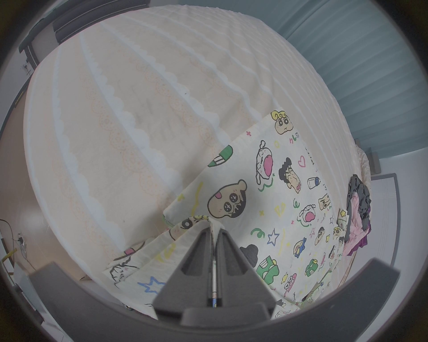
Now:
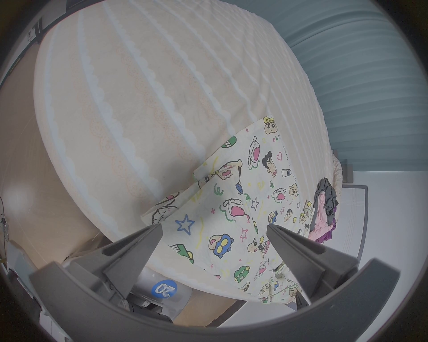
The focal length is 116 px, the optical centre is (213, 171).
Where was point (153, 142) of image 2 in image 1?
[108, 175]
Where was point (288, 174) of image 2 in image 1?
[316, 184]
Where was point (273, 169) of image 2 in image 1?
[296, 181]
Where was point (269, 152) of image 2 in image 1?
[287, 159]
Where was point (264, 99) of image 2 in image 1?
[267, 90]
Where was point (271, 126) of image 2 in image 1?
[283, 123]
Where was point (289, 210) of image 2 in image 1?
[321, 228]
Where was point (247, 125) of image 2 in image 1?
[248, 127]
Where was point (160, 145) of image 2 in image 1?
[117, 177]
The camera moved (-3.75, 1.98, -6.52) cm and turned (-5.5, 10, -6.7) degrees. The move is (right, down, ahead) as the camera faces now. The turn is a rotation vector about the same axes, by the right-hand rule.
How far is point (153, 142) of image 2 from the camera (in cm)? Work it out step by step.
Match in image 1: (108, 175)
Lens distortion: too large to triangulate
Depth by eye ≈ 13.3 cm
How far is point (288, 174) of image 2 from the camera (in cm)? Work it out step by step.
Match in image 1: (316, 184)
Lens distortion: too large to triangulate
Depth by eye ≈ 28.8 cm
